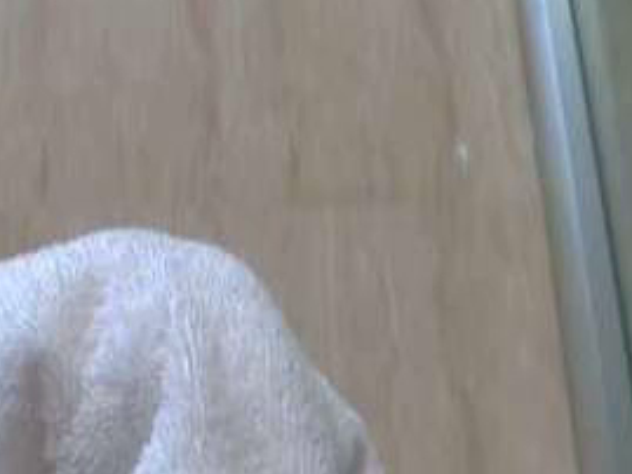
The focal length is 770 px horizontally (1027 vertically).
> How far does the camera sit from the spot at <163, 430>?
16 cm
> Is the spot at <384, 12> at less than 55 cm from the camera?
No
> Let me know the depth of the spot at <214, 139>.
72 cm
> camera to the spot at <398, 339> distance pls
69 cm
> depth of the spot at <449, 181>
74 cm
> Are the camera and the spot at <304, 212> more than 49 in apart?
No
